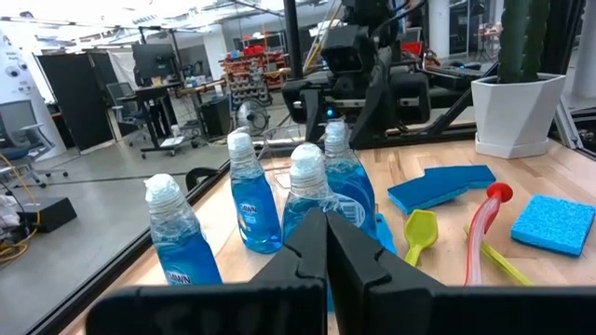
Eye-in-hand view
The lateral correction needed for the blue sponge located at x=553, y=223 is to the right.
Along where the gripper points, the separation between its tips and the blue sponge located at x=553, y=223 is 20.2 cm.
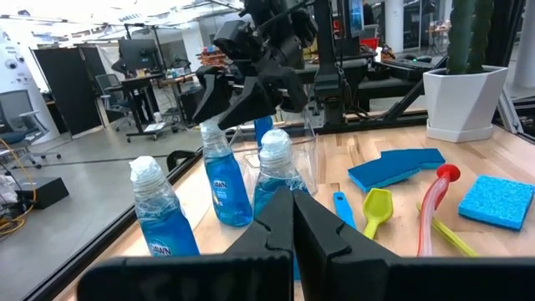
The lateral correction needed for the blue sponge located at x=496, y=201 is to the right.
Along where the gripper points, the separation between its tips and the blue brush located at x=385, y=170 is 31.9 cm.
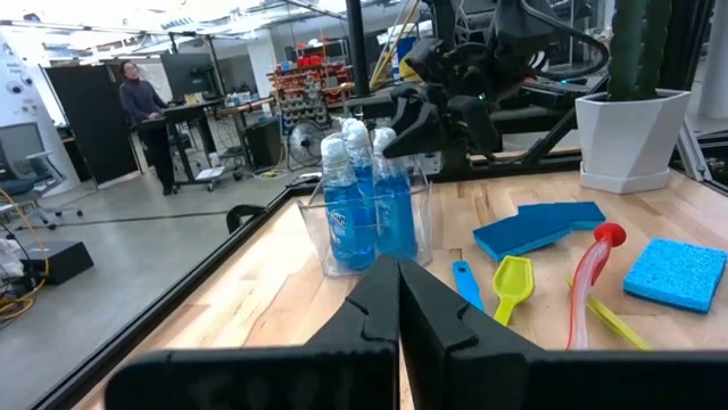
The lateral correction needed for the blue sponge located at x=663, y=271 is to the right.
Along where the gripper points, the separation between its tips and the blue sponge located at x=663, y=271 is 19.1 cm.
